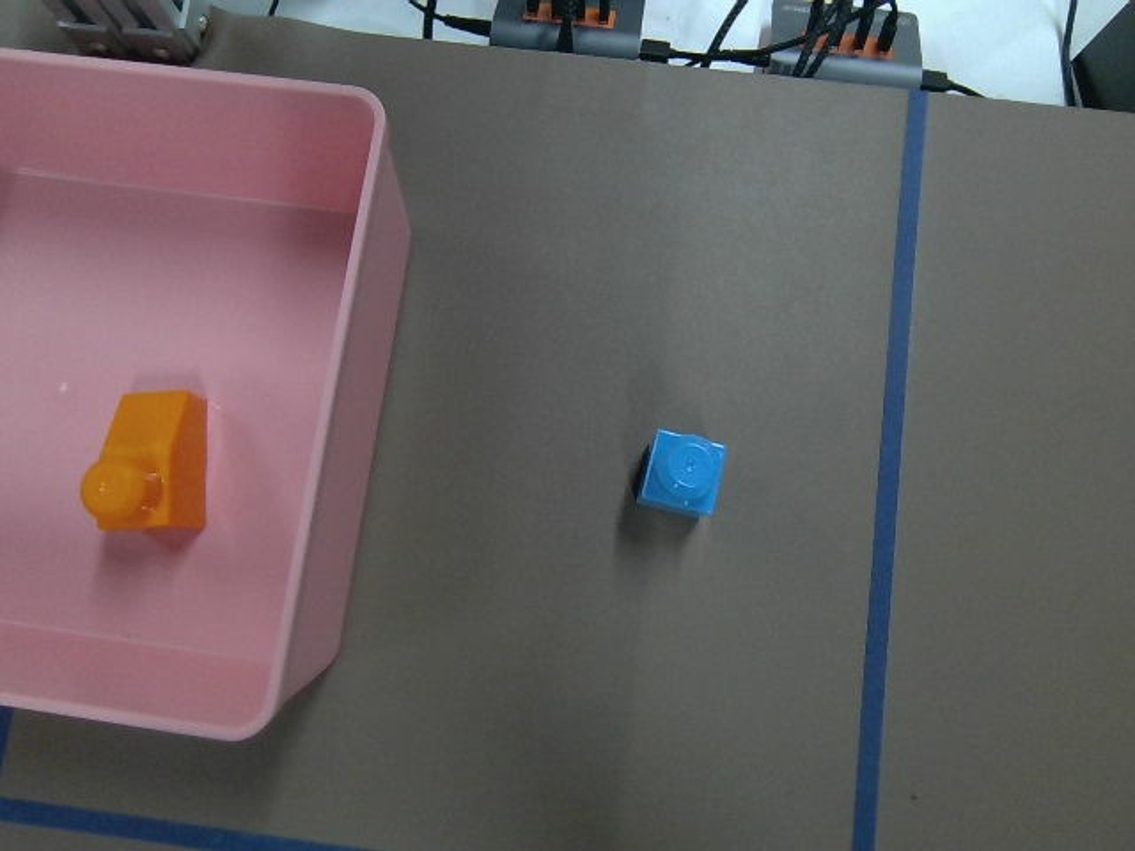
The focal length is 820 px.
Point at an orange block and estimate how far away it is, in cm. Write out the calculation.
Position in the image: (144, 483)
Opposite edges: (100, 460), (206, 460)
Span in the image = 206 − 100 = 106 px
Physical span ≈ 4.7 cm
Distance from the camera = focal length × physical span / span in the image = 820 × 4.7 / 106 = 36.4 cm
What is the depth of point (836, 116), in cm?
42.5
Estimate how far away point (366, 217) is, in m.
0.309
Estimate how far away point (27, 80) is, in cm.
33.5
